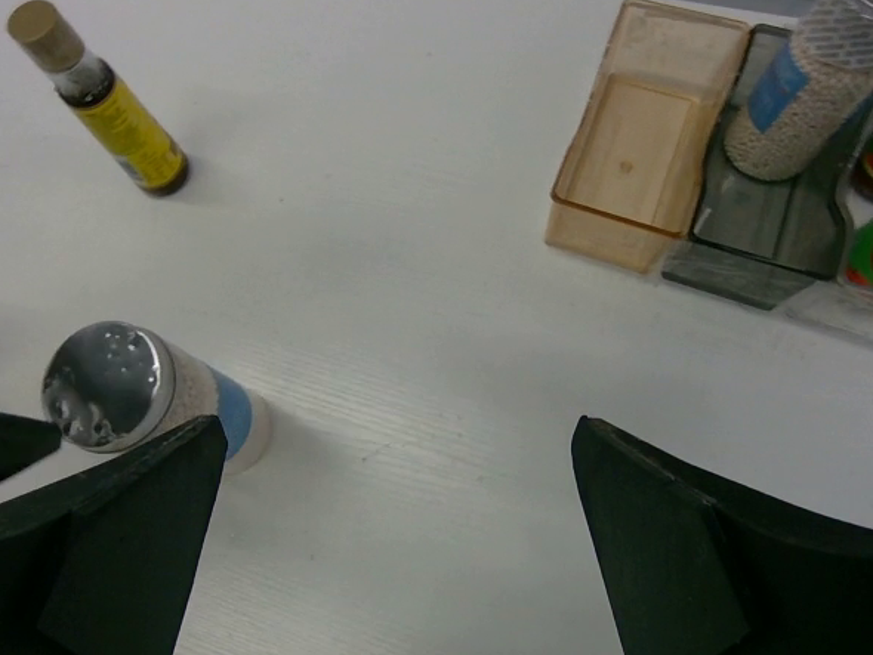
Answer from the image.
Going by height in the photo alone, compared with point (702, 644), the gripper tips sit higher.
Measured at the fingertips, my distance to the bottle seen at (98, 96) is 32.0 centimeters.
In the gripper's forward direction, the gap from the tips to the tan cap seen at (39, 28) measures 24.7 centimeters.
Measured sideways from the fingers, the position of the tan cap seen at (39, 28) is 19.2 centimeters to the left.
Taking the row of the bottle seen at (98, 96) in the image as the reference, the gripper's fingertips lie below it.
